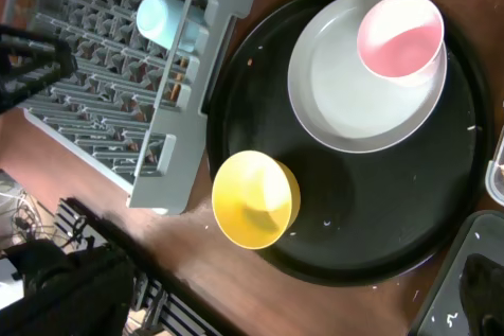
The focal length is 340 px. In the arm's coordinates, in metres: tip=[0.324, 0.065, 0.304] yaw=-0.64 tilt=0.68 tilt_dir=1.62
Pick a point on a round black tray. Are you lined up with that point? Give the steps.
Round black tray: pixel (390, 198)
Where the gripper would land if it went straight down: (428, 196)
Error right in the picture ≈ -0.041 m
Error up in the picture ≈ -0.003 m
Picture right, in the arm's axes = (cos(yaw), sin(yaw)) = (cos(-0.64), sin(-0.64)) = (0.802, -0.597)
Picture up, in the arm's axes = (-sin(yaw), cos(yaw)) = (0.597, 0.802)
Move = error right × picture right + error up × picture up = -0.041 × (0.802, -0.597) + (-0.003) × (0.597, 0.802) = (-0.035, 0.022) m
Target = tip + move = (0.324, 0.065) + (-0.035, 0.022) = (0.289, 0.087) m
Length of the move = √((-0.035)² + 0.022²) = 0.041 m
Lined up (within 0.02 m)? 0.041 ≥ 0.02, so no
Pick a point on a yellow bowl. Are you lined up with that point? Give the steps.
Yellow bowl: pixel (256, 191)
Where the gripper would land if it went straight down: (428, 196)
Error right in the picture ≈ -0.219 m
Error up in the picture ≈ 0.000 m
Picture right, in the arm's axes = (cos(yaw), sin(yaw)) = (cos(-0.64), sin(-0.64)) = (0.802, -0.597)
Picture up, in the arm's axes = (-sin(yaw), cos(yaw)) = (0.597, 0.802)
Move = error right × picture right + error up × picture up = -0.219 × (0.802, -0.597) + 0.000 × (0.597, 0.802) = (-0.176, 0.131) m
Target = tip + move = (0.324, 0.065) + (-0.176, 0.131) = (0.148, 0.196) m
Length of the move = √((-0.176)² + 0.131²) = 0.219 m
Lined up (within 0.02 m)? 0.219 ≥ 0.02, so no
